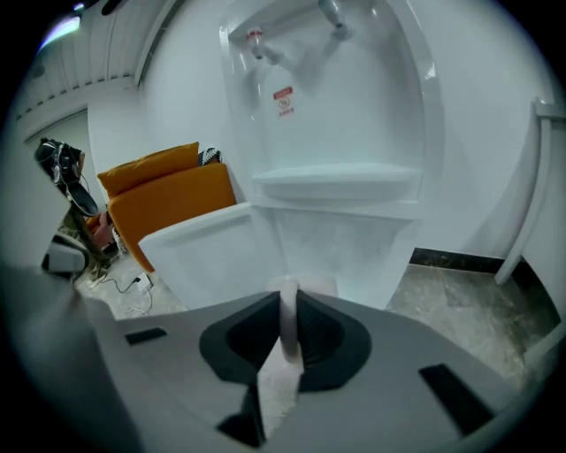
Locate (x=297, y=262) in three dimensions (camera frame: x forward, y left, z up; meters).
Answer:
(0.347, -0.032, -0.097)

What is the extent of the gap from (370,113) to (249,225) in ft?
0.955

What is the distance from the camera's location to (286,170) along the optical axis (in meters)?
0.194

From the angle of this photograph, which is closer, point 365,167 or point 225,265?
point 365,167

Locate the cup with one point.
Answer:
(307, 285)

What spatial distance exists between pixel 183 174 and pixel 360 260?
837mm

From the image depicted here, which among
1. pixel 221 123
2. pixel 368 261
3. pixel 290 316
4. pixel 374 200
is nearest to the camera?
pixel 290 316

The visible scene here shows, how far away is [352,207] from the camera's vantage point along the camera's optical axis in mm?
154

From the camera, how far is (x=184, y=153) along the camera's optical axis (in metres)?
0.577

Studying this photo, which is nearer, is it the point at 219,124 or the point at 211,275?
the point at 211,275

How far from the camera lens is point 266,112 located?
181mm

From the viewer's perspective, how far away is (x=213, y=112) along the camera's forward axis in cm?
62.6

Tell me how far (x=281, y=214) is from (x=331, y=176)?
17.1 cm

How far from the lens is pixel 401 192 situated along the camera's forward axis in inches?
4.42

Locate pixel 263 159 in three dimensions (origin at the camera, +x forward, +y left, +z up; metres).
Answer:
(0.219, 0.038, 0.116)

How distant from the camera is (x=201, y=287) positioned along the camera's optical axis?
31.6 centimetres

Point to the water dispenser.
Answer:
[336,133]

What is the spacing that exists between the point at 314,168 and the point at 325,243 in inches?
6.27

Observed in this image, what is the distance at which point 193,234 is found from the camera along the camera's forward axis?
267 millimetres
